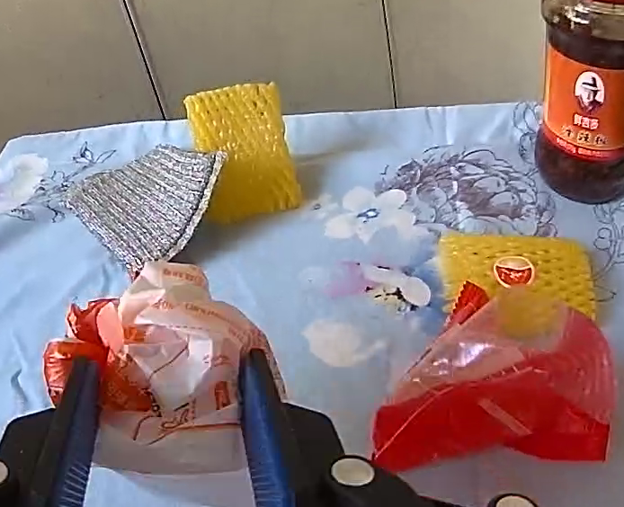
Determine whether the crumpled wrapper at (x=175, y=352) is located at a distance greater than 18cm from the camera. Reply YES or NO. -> NO
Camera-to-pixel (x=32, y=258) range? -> Maybe 33.2cm.
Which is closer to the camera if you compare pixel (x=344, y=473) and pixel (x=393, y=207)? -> Pixel (x=344, y=473) is nearer.
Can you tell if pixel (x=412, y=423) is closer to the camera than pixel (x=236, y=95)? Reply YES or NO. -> YES
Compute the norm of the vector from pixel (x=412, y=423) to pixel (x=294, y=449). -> The distance is about 12.0cm.
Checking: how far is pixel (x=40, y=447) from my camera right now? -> Close to 7.9cm.
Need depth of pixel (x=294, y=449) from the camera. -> It's about 8.6cm away.
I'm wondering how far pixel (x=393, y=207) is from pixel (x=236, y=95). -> That's roughly 11.2cm.
